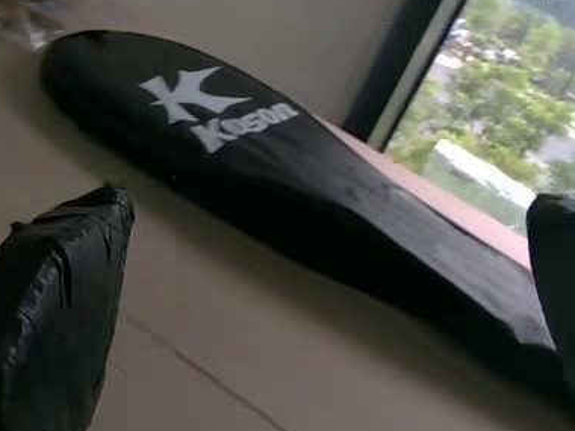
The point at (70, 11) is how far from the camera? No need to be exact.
599 millimetres

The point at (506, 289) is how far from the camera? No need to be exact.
389 millimetres

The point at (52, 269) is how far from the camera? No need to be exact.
70 millimetres

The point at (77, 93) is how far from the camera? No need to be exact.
412 millimetres

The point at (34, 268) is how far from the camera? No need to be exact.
69 millimetres

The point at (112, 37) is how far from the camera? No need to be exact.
482 millimetres

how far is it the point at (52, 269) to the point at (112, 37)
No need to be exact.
456 millimetres

